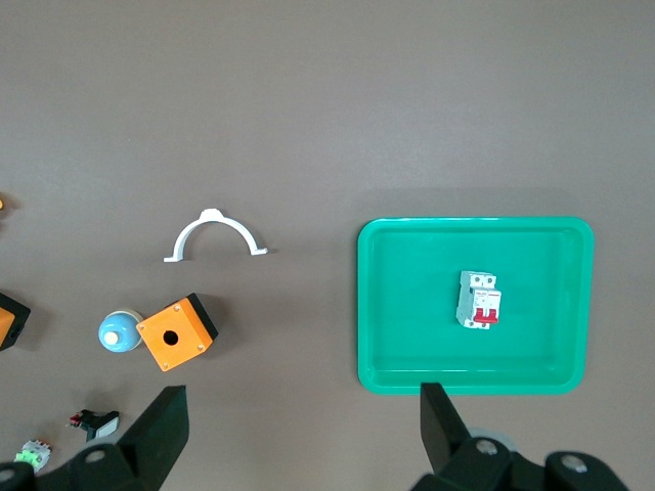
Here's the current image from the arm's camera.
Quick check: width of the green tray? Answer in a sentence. It's about 33.1 centimetres across.
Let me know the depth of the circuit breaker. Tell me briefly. Close to 52.9 centimetres.
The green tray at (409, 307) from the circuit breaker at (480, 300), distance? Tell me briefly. Estimated: 10.9 centimetres.
